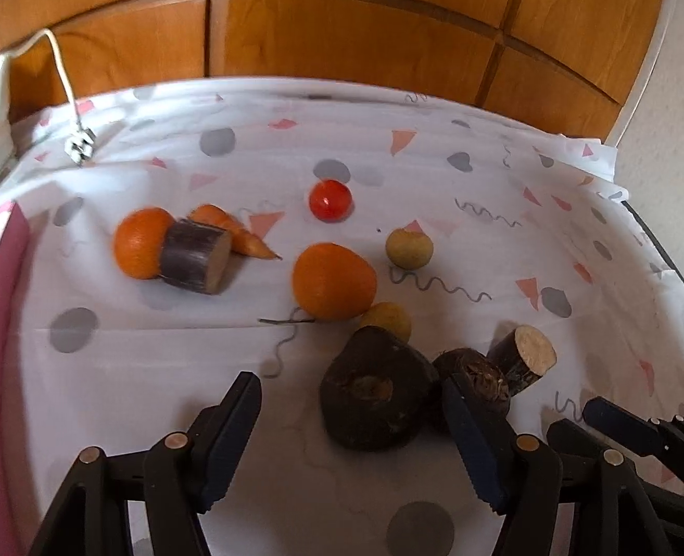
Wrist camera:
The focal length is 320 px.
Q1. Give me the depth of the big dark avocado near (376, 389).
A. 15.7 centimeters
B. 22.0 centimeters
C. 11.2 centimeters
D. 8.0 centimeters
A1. C. 11.2 centimeters

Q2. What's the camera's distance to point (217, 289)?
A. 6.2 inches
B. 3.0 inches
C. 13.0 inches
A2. A. 6.2 inches

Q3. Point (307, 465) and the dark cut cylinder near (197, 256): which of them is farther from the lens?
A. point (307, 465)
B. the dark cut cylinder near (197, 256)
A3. B. the dark cut cylinder near (197, 256)

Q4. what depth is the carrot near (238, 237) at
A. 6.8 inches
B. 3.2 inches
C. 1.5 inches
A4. A. 6.8 inches

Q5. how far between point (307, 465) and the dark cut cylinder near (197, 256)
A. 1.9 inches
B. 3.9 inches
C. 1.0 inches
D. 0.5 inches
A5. B. 3.9 inches

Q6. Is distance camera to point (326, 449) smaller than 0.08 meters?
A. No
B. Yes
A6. A. No

